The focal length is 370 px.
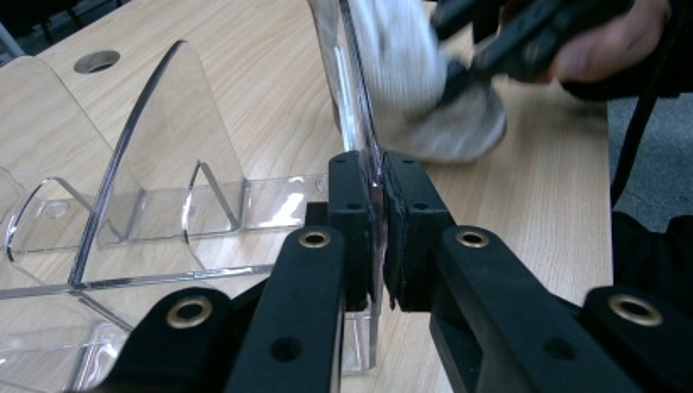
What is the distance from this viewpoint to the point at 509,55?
0.179 m

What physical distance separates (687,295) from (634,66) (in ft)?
0.647

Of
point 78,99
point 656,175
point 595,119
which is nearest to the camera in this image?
point 595,119

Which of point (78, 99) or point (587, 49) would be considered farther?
point (78, 99)

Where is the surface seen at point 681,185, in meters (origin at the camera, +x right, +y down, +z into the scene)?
(0.995, -0.033, 1.083)

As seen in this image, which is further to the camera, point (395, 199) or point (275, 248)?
point (275, 248)

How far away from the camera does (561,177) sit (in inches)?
10.62

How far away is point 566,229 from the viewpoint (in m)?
0.242

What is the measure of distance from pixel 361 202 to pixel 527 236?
19.5cm

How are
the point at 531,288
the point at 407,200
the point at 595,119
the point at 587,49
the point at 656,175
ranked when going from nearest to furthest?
1. the point at 531,288
2. the point at 407,200
3. the point at 587,49
4. the point at 595,119
5. the point at 656,175

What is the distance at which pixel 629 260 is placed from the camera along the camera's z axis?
326 mm

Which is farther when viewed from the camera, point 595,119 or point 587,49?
point 595,119

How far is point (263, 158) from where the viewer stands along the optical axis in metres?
0.298

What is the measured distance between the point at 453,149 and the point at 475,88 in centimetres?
4.8

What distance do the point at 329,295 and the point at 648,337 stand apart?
0.155 ft

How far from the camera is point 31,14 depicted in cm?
169.9

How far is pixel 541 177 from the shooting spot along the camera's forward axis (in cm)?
27.1

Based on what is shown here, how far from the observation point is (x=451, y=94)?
19.3 centimetres

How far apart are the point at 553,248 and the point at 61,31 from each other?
95.18 inches

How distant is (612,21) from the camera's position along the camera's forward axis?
0.176 metres

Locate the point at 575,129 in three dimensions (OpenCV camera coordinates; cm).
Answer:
(18.8, -5.5, 30.1)

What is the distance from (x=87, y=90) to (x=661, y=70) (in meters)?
0.493

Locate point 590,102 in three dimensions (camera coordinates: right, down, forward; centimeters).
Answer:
(21.6, -8.3, 32.2)
